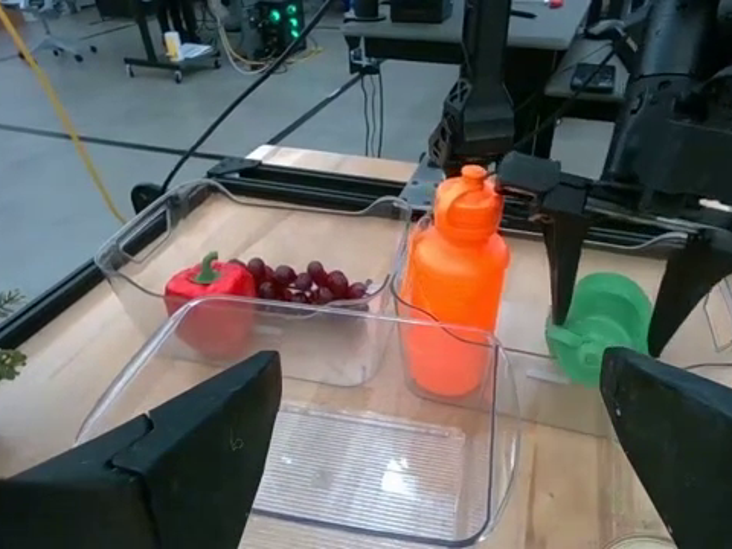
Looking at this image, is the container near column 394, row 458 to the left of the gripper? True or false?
True

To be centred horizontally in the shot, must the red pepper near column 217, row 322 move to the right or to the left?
Right

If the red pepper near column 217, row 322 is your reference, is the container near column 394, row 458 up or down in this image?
Down

